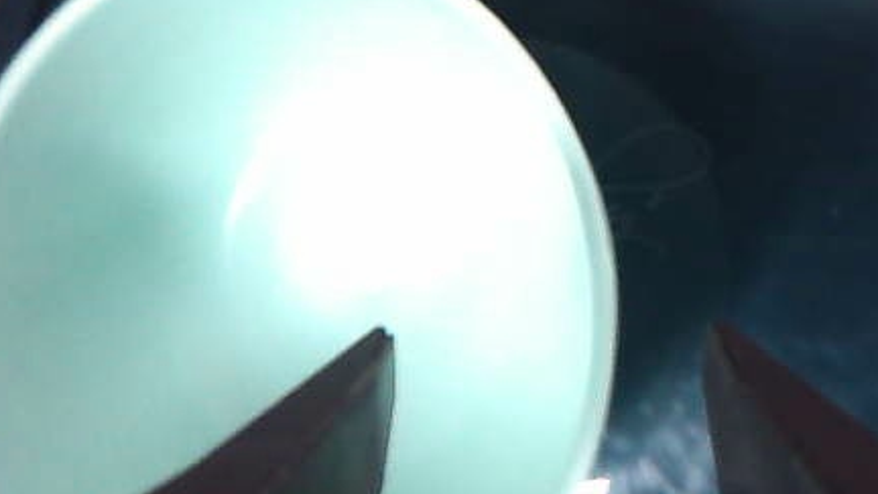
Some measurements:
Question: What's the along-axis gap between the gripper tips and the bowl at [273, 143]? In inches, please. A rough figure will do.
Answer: 3 in

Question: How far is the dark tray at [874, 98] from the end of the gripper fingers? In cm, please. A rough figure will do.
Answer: 8 cm

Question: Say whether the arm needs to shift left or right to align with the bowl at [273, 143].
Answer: Left

